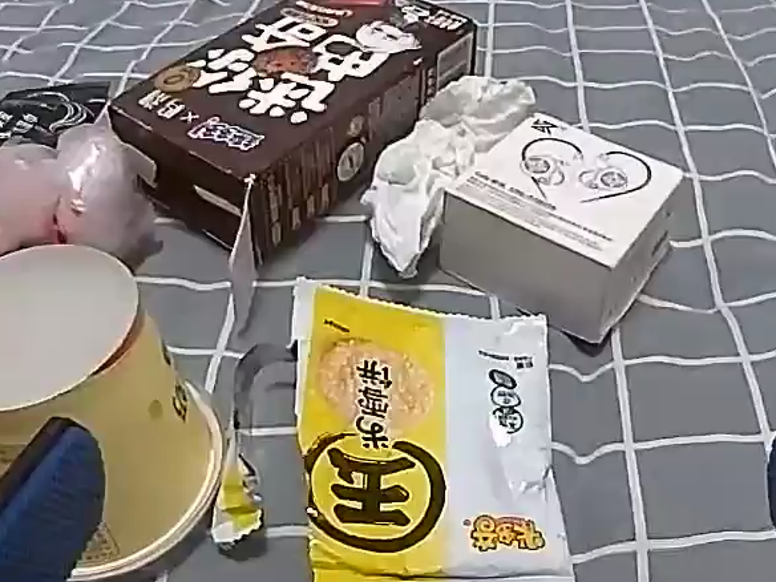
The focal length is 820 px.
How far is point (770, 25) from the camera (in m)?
0.496
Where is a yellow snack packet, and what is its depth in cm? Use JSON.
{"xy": [424, 440], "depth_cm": 24.0}
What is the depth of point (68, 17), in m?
0.492
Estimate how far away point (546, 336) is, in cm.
29.5
